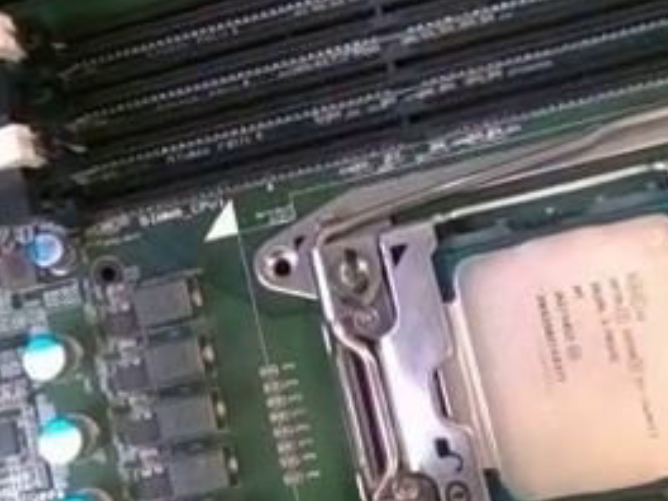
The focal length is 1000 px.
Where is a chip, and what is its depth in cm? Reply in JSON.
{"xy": [595, 342], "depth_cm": 16.3}
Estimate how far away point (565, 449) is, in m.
0.163
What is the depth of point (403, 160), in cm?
17.7
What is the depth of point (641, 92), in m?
0.172
